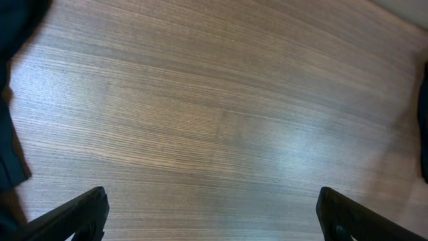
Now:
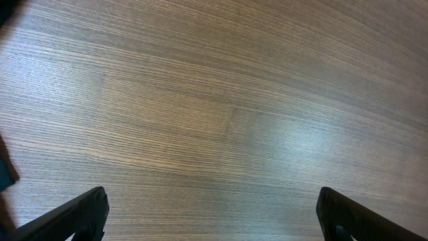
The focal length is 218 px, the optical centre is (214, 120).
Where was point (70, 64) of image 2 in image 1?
[79, 74]
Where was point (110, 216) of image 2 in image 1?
[112, 211]
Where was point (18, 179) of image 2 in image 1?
[31, 175]
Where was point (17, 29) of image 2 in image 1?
[36, 46]
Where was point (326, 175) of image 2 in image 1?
[312, 172]
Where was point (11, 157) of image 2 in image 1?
[26, 156]
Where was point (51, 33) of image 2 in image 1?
[64, 49]
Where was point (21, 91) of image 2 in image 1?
[36, 98]
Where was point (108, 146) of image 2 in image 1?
[111, 146]
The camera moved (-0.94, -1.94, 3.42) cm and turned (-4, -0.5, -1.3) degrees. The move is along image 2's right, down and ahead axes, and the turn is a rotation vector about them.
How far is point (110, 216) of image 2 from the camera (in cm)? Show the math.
Match in image 1: (112, 211)
Lens distortion: small
With the camera's turn undone = (112, 211) rotated by (4, 0.5, 1.3) degrees = (115, 191)
Disparity in y = 191 − 216 = -25 px
Pixels from centre = 191 − 120 = 71 px
Depth = (focal length × move down − pixels from centre × move ahead) ÷ disparity = (218 × (-1.94) − 71 × 3.42) ÷ (-25) = (-422.92 − 242.82) ÷ (-25) = -665.74 ÷ (-25) = 26.6 cm
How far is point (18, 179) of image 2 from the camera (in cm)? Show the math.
Match in image 1: (31, 175)
Lens distortion: small
With the camera's turn undone = (31, 175) rotated by (4, 0.5, 1.3) degrees = (36, 155)
Disparity in y = 155 − 179 = -24 px
Pixels from centre = 155 − 120 = 35 px
Depth = (focal length × move down − pixels from centre × move ahead) ÷ disparity = (218 × (-1.94) − 35 × 3.42) ÷ (-24) = (-422.92 − 119.7) ÷ (-24) = -542.62 ÷ (-24) = 22.6 cm
